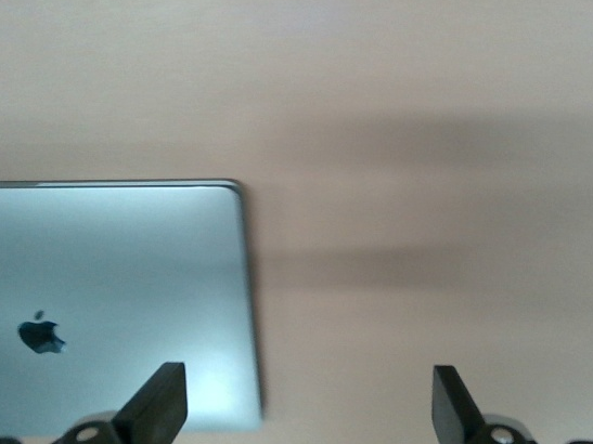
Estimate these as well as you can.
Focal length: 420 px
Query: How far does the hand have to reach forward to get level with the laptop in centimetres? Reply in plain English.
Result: Close to 12.4 centimetres.
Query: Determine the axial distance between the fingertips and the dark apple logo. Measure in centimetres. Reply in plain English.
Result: Roughly 13.4 centimetres ahead of the tips.
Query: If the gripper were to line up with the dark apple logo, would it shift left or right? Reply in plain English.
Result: Left, I think.
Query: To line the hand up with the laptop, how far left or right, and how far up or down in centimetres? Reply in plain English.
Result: Needs 13.9 centimetres to the left and 0.6 centimetres up to point at the laptop.
